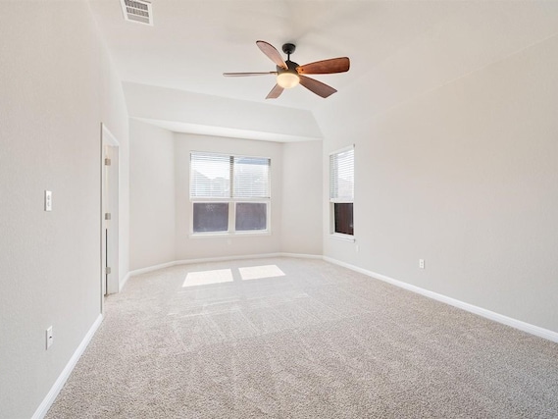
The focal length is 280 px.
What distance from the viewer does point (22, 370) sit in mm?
1437

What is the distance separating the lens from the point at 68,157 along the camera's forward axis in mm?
2026

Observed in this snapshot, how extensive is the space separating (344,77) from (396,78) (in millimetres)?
718

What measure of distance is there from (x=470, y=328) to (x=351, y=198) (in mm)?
2895

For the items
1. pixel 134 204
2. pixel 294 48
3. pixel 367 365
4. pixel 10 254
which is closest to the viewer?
pixel 10 254

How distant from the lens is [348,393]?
66.4 inches

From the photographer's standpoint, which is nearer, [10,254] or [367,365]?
[10,254]

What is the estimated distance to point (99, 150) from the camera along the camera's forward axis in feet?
9.24

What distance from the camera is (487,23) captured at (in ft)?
7.87

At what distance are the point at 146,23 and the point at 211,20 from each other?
646mm

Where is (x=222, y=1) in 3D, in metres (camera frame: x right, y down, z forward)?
(-0.50, -1.85, 2.49)

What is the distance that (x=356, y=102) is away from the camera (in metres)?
4.35

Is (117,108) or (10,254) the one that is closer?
(10,254)

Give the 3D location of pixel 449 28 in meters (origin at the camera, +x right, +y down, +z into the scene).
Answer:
(1.68, -1.77, 2.64)

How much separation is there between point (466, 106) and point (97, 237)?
4.08 metres

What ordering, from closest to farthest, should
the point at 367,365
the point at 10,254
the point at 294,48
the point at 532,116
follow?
1. the point at 10,254
2. the point at 367,365
3. the point at 532,116
4. the point at 294,48

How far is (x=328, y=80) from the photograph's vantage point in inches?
158

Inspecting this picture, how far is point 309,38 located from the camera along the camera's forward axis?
9.85ft

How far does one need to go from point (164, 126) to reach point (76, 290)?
351 cm

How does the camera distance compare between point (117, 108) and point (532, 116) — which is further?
point (117, 108)

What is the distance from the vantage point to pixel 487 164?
2733mm

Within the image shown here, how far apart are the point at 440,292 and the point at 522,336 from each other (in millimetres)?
946

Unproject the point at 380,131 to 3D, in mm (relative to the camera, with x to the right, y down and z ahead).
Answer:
(1582, -1196, 4200)
